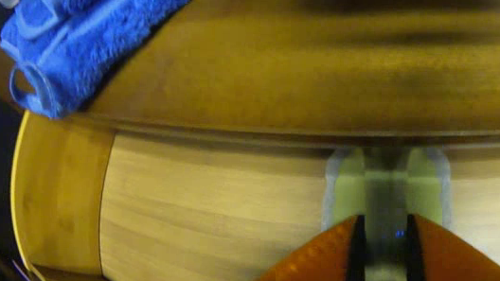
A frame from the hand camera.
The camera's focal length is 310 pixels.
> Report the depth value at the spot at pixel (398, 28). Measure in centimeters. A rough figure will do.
9 centimeters or so.
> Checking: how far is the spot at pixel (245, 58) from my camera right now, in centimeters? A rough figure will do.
About 11 centimeters.
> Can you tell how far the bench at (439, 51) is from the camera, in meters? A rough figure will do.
Roughly 0.08 meters from the viewpoint.
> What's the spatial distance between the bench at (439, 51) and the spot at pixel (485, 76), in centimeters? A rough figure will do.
That's roughly 2 centimeters.
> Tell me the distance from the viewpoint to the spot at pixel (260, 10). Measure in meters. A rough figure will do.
Maybe 0.12 meters.
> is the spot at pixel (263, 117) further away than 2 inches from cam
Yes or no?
Yes
